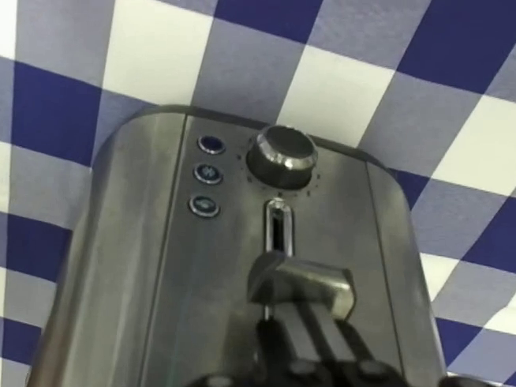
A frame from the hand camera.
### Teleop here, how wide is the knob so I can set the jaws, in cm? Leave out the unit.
2.7

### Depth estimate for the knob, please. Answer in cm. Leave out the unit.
22.6

